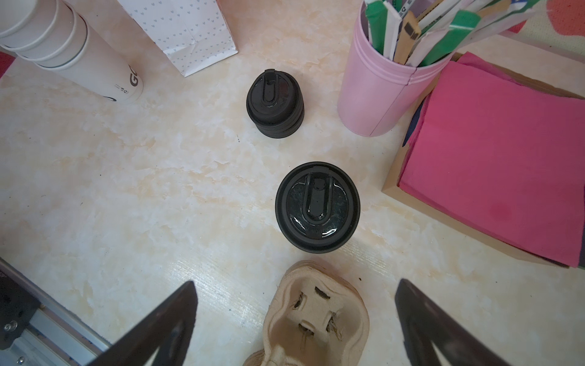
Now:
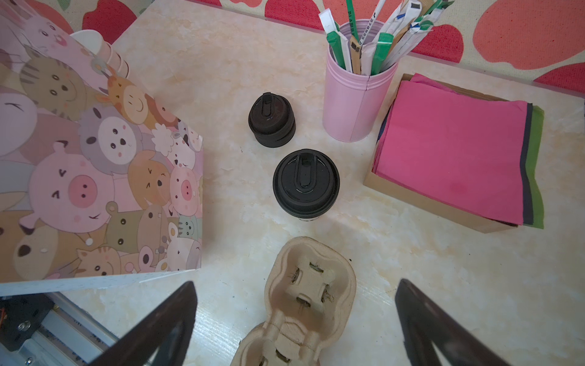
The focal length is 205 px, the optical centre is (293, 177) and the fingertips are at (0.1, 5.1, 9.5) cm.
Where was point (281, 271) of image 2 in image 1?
[282, 306]
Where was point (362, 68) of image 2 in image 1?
[411, 58]
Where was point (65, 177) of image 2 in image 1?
out of view
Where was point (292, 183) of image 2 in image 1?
[299, 212]
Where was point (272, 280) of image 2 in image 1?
[272, 315]
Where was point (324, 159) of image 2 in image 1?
[341, 180]
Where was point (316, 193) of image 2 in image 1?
[330, 228]
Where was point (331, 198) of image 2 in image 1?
[348, 231]
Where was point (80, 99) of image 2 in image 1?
out of view
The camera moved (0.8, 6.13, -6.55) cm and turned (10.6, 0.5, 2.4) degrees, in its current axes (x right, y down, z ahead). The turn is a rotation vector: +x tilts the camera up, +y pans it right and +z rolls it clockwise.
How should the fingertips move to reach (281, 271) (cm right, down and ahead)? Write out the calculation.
Match in image 1: (282, 306)
Lens distortion: small
Corrected for the turn = (282, 306) rotated by (-10.6, -0.5, -2.4) degrees = (285, 367)
Shift in y = 367 - 271 = 96 px
Pixels from centre = 367 - 177 = 190 px
Depth = (focal length * move down - pixels from centre * move ahead) / shift = (205 * 6.13 - 190 * (-6.55)) / 96 = (1256.65 - (-1244.5)) / 96 = 2501.15 / 96 = 26.1 cm
Right of the camera ~ -1.5 cm
Down from the camera ~ 11.2 cm
From the fingertips = (right, down, depth) - fingertips = (-1.5, 11.2, 26.1) - (0.1, 5.1, 9.5) = (-1.6, 6.1, 16.6) cm
Between the fingers? no
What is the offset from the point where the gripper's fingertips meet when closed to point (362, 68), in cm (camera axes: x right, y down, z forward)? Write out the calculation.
Match in image 1: (411, 58)
Lens distortion: small
Corrected for the turn = (411, 58) rotated by (-10.6, -0.5, -2.4) degrees = (395, 100)
Shift in x = 395 - 362 = 33 px
Pixels from centre = 395 - 293 = 102 px
Depth = (focal length * move right - pixels from centre * move ahead) / shift = (205 * 0.8 - 102 * (-6.55)) / 33 = (164 - (-668.1)) / 33 = 832.1 / 33 = 25.2 cm
Right of the camera ~ 8.5 cm
Down from the camera ~ -12.5 cm
From the fingertips = (right, down, depth) - fingertips = (8.5, -12.5, 25.2) - (0.1, 5.1, 9.5) = (8.4, -17.6, 15.7) cm
Between the fingers? no
